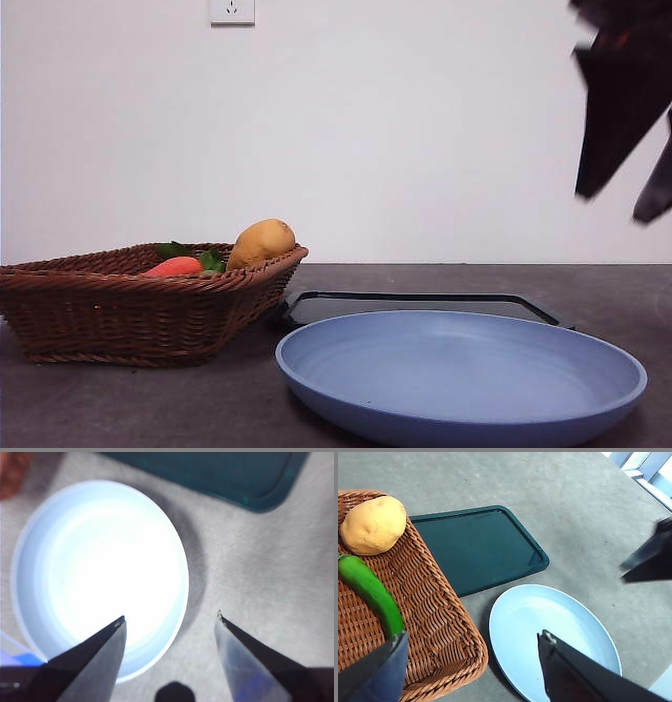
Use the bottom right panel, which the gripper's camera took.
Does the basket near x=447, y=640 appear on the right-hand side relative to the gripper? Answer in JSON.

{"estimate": false}

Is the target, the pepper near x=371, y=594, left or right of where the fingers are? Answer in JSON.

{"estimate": "left"}

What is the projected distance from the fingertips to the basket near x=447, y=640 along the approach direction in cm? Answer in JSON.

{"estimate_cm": 22.7}

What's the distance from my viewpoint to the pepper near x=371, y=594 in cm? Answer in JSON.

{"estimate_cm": 38.5}

